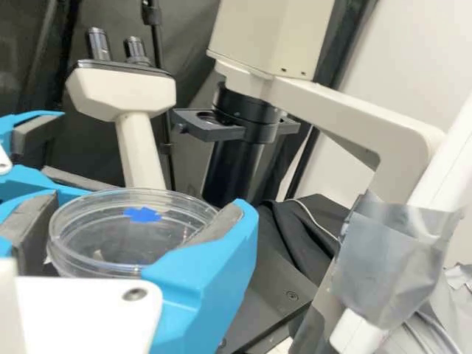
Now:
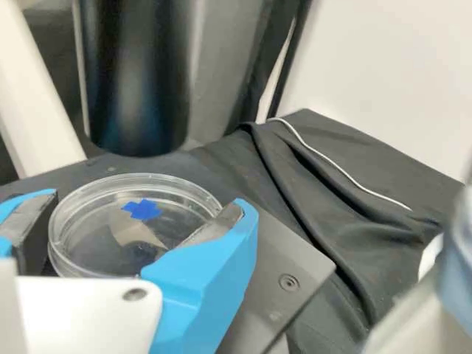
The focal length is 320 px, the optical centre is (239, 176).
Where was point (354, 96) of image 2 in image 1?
[360, 188]
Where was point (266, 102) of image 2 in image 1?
[286, 185]
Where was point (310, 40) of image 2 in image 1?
[325, 141]
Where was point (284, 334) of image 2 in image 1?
[287, 323]
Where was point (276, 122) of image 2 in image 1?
[292, 202]
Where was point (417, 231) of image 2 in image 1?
hidden
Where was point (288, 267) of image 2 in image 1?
[292, 288]
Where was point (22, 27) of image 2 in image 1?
[151, 133]
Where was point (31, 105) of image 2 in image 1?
[149, 177]
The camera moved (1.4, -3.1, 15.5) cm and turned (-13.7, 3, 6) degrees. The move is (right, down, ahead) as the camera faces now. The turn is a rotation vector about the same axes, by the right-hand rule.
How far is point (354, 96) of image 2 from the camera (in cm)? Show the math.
In image 1: (360, 188)
Lens distortion: small
Without the rotation = (360, 188) rotated by (13.7, -3, -6) degrees = (340, 99)
Parallax in x = 340 - 354 = -14 px
Pixels from centre = 340 - 239 = 101 px
Depth = (focal length × move right - pixels from centre × move ahead) / parallax = (320 × 1.4 - 101 × 15.5) / (-14) = (448 - 1565.5) / (-14) = -1117.5 / (-14) = 79.8 cm
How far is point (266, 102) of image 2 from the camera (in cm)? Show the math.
In image 1: (286, 185)
Lens distortion: small
Without the rotation = (286, 185) rotated by (13.7, -3, -6) degrees = (266, 104)
Parallax in y = 104 - 102 = 2 px, too small to triangulate
Depth ≈ 90.6 cm
